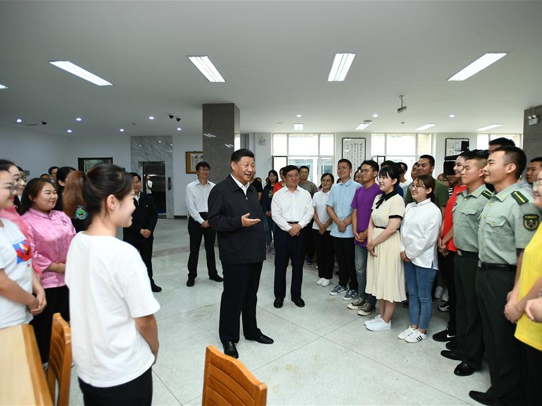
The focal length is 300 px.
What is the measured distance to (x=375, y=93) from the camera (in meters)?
6.50

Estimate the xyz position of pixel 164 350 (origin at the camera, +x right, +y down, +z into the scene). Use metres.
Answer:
(-0.94, 1.30, 2.66)

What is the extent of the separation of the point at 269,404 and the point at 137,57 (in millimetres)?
4812

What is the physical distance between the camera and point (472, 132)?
11873 mm

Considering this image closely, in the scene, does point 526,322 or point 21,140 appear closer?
point 526,322

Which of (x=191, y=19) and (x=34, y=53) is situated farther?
(x=34, y=53)

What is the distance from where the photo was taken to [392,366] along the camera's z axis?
7.92ft

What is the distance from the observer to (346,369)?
7.78ft

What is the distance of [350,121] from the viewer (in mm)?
9777

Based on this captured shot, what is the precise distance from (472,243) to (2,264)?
298 centimetres

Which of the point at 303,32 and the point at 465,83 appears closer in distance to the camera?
the point at 303,32

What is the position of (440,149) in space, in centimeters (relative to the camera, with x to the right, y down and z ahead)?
(677, -213, 1212)

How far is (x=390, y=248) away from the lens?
2.95 meters

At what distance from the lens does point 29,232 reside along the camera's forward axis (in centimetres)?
216

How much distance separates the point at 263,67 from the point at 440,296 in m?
4.29

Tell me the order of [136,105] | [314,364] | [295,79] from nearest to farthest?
[314,364], [295,79], [136,105]

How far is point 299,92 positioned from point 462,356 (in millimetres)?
5413

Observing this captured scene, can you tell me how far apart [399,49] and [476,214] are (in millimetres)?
3044

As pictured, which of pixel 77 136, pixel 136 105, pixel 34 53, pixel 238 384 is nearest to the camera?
pixel 238 384

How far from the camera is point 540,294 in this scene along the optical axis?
154 centimetres

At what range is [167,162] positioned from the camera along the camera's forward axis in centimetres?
1226

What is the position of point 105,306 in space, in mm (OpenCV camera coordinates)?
(-606, 378, 1105)

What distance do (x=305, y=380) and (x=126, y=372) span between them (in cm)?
151
